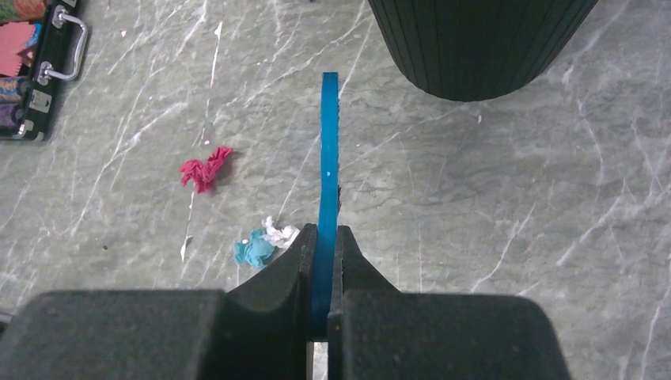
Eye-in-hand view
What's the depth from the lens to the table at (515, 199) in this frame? Around 12.9 in.
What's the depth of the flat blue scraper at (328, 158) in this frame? Around 6.1 in.
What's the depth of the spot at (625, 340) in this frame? Around 11.2 in.
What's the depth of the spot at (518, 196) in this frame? Around 12.9 in.
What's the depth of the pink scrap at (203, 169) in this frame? Around 16.1 in.
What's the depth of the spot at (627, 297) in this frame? Around 11.4 in.
